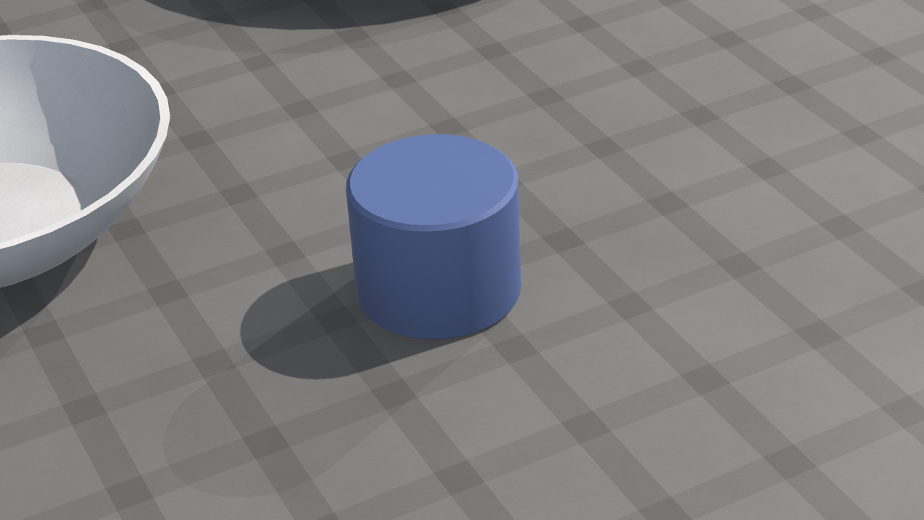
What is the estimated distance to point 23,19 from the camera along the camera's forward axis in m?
0.659

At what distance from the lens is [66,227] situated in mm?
483

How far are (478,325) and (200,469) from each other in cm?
9.1

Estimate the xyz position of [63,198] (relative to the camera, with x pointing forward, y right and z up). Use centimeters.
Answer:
(55.0, -12.8, 2.0)

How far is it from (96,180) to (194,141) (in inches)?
1.71

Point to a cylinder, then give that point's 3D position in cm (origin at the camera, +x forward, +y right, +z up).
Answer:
(434,235), at (46.6, -0.7, 0.7)

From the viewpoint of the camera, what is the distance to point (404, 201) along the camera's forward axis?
47.6 cm

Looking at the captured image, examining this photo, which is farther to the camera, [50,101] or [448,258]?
[50,101]

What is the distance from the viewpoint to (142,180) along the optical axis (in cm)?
50.7

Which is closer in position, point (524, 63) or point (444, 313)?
point (444, 313)

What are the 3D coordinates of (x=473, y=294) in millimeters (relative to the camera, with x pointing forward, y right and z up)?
(481, 3, -10)

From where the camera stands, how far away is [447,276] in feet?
1.558

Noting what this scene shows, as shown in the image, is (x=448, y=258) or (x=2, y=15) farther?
(x=2, y=15)

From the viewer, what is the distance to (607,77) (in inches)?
23.79

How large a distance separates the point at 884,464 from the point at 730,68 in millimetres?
205

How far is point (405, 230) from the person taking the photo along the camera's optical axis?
46.7 cm

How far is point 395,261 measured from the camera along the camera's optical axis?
0.474 meters

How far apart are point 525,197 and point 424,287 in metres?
0.080
